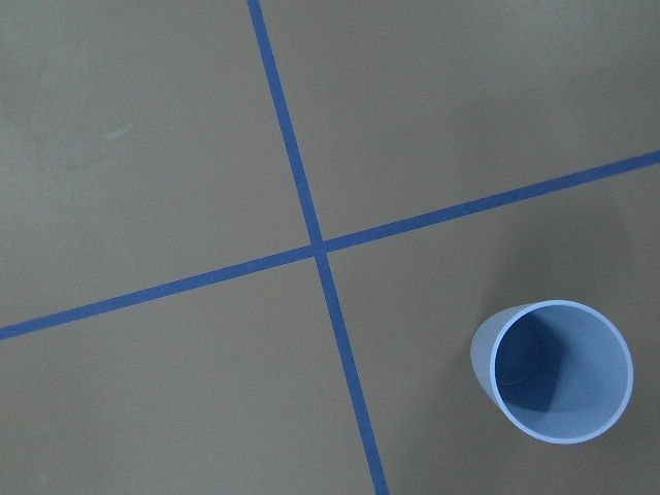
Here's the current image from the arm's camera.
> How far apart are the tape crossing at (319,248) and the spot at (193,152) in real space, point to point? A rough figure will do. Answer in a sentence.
It comes to 5 inches.
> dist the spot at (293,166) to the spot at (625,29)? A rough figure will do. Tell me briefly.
About 12 inches, straight-line.
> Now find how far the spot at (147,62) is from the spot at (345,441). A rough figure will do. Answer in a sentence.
They're about 14 inches apart.
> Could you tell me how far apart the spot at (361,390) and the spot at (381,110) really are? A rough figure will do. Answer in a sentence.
They're about 9 inches apart.
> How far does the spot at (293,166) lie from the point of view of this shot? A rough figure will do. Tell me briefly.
16 inches.
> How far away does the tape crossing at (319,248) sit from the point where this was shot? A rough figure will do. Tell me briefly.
Looks like 16 inches.
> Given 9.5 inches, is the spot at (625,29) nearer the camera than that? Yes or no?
no
